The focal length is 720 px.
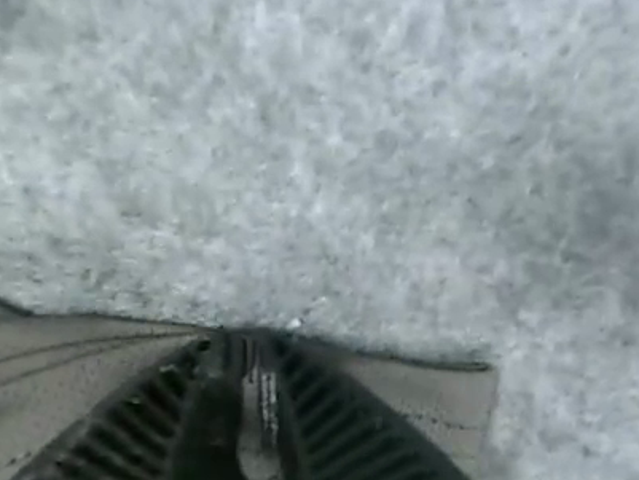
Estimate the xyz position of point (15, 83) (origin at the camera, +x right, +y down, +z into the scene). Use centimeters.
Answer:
(-4.4, -2.3, 10.4)

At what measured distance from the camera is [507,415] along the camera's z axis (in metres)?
0.135

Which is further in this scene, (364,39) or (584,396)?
(584,396)

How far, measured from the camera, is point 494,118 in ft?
0.350

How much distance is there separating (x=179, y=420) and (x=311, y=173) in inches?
1.67

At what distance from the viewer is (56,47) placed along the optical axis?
10.2 cm

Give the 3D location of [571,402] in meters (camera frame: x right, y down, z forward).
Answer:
(0.045, 0.029, 0.133)

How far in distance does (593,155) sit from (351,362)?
5.2 centimetres

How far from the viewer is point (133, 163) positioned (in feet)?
0.362

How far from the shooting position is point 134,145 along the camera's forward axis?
109mm

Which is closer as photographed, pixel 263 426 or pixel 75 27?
pixel 75 27

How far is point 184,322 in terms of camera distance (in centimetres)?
12.4

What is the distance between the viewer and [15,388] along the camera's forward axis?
0.122 metres

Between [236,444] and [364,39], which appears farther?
[236,444]

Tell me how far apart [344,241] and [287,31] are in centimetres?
3.4

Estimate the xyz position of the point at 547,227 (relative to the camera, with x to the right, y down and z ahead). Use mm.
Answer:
(36, -2, 116)

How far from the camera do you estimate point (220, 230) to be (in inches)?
4.57

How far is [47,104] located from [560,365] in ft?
0.312

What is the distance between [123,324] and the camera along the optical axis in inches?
4.80
